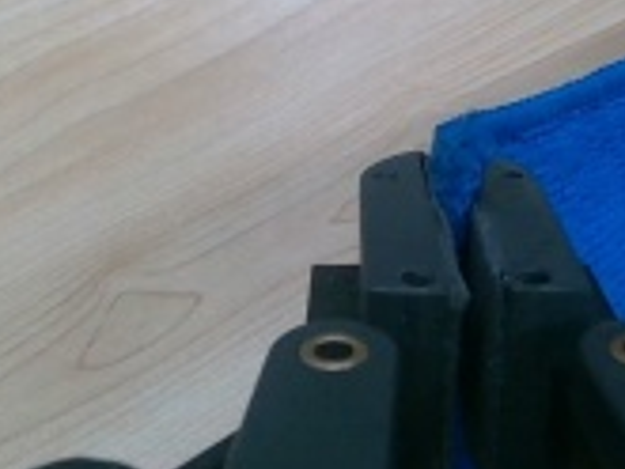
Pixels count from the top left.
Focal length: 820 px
Query: Camera-to-spot at pixel (312, 96) range? A rough figure will do.
Result: 230mm
Query: Seen from the camera, which is farther off, the spot at pixel (73, 39) or the spot at pixel (551, 274)?
Result: the spot at pixel (73, 39)
Query: what's the real distance the spot at pixel (551, 274) to the spot at pixel (316, 111)
A rough figure will do.
Result: 152mm
Query: What's the distance to the spot at pixel (28, 24) from the camera position? A rough figure will do.
Result: 244mm
Query: Which one's nearer, the spot at pixel (308, 35) or the spot at pixel (195, 342)?
Result: the spot at pixel (195, 342)
Query: The spot at pixel (28, 24) from the spot at pixel (195, 342), distance? A rough figure will do.
Result: 116mm
